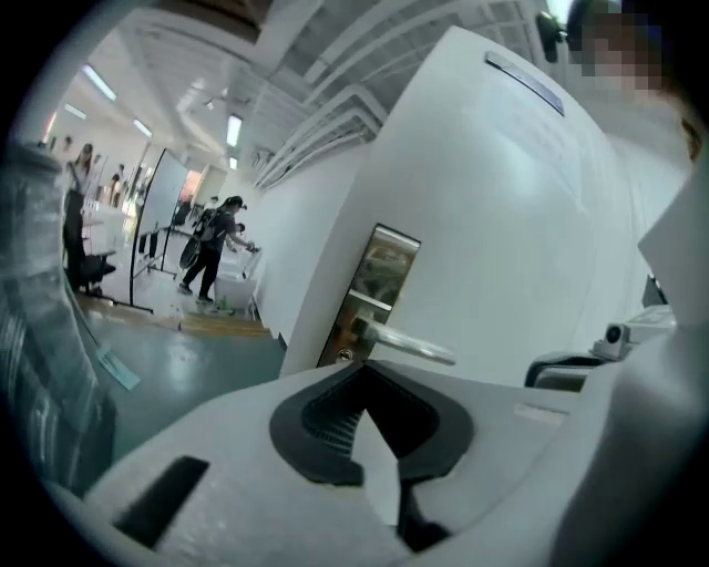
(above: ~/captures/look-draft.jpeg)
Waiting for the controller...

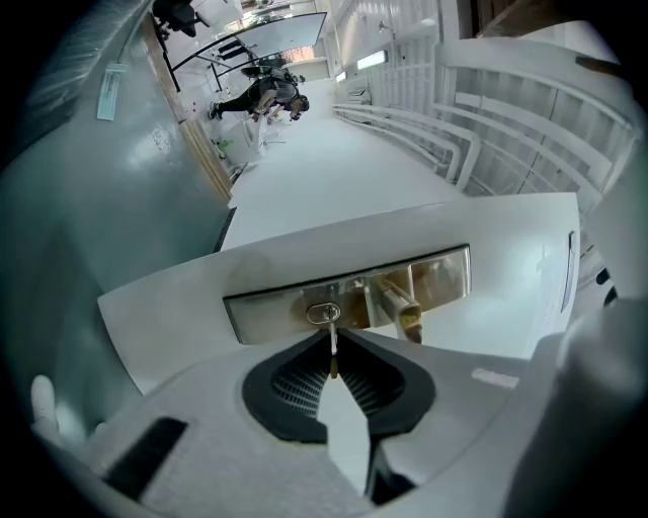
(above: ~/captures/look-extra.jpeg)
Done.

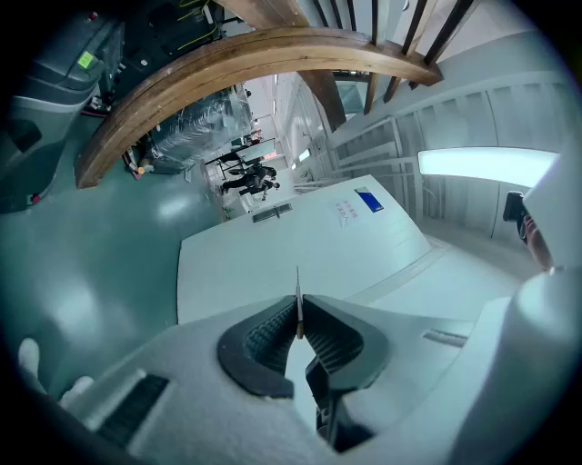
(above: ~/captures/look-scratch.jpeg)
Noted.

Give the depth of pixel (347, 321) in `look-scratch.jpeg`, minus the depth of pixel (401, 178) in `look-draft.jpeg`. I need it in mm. -139 millimeters
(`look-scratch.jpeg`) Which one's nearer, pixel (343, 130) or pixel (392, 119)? pixel (392, 119)
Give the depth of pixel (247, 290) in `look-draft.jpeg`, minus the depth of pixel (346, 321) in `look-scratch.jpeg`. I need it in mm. 2148 millimeters
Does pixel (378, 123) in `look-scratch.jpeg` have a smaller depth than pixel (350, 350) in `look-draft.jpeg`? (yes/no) no
